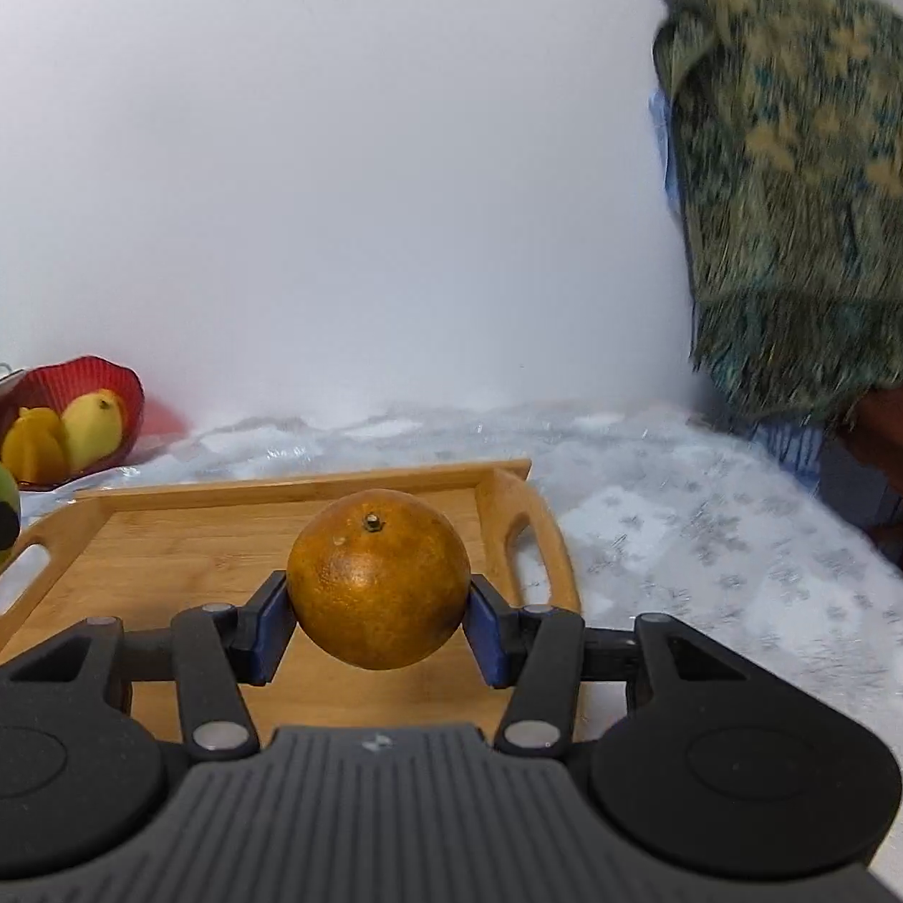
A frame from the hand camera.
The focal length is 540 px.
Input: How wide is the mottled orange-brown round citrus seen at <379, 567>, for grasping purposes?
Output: about 4.5 cm
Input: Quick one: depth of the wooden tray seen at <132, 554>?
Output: about 35.9 cm
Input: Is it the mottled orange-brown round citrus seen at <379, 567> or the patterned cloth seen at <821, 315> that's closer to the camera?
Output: the mottled orange-brown round citrus
